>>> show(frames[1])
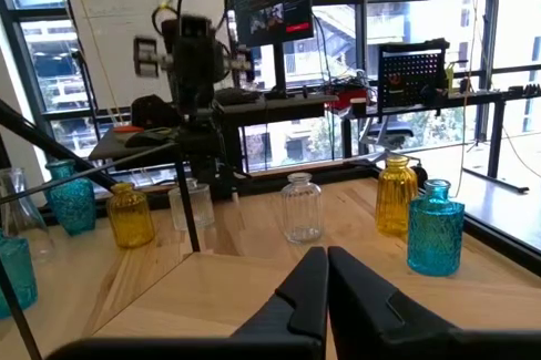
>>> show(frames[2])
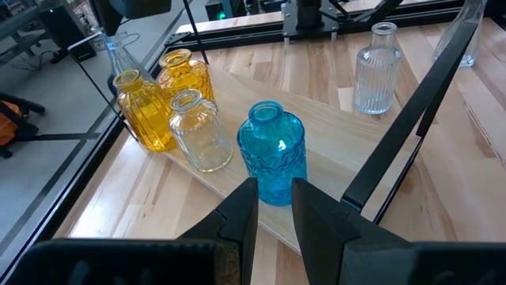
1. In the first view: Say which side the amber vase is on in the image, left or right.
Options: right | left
right
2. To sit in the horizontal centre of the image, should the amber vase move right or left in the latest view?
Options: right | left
right
